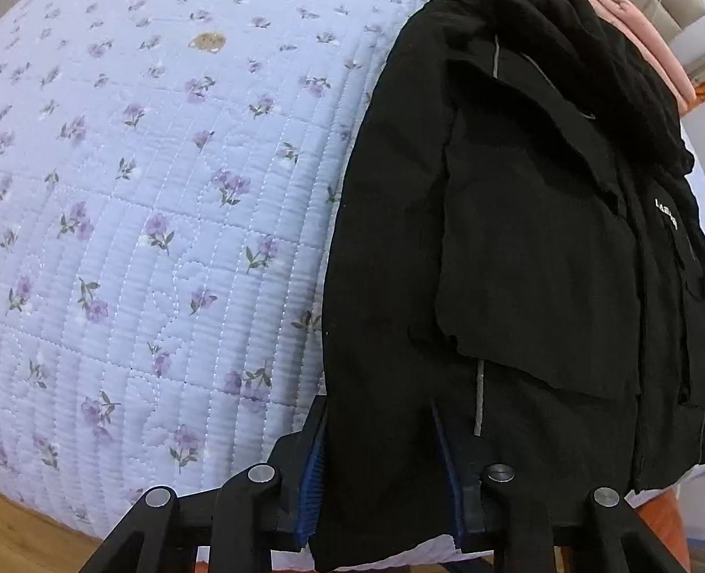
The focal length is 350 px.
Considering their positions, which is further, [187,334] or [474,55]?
[474,55]

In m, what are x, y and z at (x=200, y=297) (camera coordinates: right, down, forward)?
(-0.061, 0.004, 0.132)

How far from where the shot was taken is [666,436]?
18.6 cm

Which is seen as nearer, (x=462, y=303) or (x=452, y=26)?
(x=462, y=303)

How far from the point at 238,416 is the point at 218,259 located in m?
0.063

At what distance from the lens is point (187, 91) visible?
0.152 metres

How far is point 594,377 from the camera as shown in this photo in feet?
0.551

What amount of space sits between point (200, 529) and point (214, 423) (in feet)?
0.206

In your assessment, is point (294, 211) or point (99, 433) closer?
point (99, 433)

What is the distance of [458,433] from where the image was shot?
92 millimetres

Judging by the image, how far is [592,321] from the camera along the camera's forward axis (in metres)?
0.176

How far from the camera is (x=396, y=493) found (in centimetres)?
11.5

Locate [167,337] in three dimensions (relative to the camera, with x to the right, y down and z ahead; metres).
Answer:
(-0.073, 0.018, 0.124)

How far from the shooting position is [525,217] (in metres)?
0.175

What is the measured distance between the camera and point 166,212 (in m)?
0.136

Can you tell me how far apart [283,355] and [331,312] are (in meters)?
0.030

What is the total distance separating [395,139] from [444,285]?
0.071 metres

